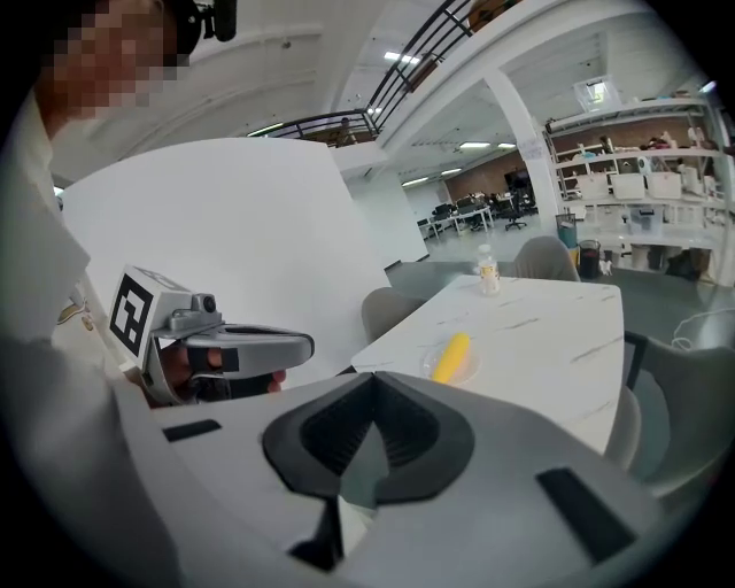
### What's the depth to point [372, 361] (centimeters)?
about 55.7 centimeters

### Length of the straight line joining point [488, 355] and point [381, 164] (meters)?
about 3.959 meters

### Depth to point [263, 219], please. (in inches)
about 42.9 inches

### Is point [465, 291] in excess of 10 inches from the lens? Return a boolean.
true

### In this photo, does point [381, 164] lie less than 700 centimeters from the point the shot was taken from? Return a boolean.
true

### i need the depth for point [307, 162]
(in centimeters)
about 118.1 centimeters

